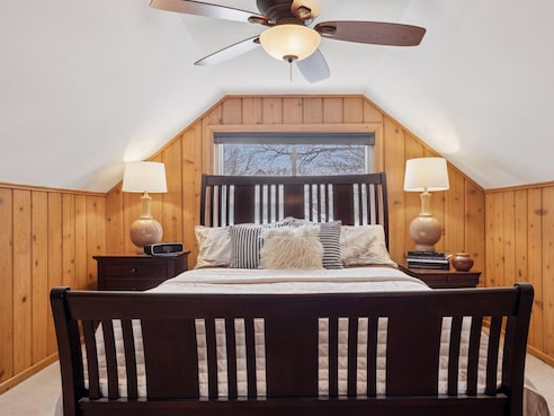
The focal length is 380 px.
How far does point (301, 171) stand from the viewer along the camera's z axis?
4039mm

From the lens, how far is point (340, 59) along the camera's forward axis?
3.14m

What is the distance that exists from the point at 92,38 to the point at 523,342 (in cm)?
258

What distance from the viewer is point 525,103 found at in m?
2.28

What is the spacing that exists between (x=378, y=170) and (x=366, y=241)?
108 cm

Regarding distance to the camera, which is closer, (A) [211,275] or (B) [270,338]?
(B) [270,338]

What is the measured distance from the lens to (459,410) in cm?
130

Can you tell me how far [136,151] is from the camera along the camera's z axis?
12.1 feet

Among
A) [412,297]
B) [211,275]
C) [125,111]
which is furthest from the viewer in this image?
[125,111]

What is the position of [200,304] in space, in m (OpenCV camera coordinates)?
(-0.26, 0.34, 1.32)

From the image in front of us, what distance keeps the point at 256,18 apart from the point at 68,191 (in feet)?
7.74

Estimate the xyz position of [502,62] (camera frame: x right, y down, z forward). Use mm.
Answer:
(1331, -854, 2156)

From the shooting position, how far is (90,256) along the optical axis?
3.70 m

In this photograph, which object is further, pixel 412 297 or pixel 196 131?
pixel 196 131

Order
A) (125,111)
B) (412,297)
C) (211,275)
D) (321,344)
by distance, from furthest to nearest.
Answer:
(125,111) > (211,275) > (321,344) > (412,297)

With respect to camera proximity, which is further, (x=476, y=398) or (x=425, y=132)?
(x=425, y=132)

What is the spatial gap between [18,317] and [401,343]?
8.91 ft

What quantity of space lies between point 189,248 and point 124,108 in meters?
1.53

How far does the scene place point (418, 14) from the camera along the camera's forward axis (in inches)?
93.7

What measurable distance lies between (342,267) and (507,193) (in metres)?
1.80

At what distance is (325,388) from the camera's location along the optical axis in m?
1.37

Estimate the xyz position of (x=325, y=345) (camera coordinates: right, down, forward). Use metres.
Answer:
(0.20, 0.56, 1.53)

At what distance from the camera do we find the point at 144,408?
4.41 ft
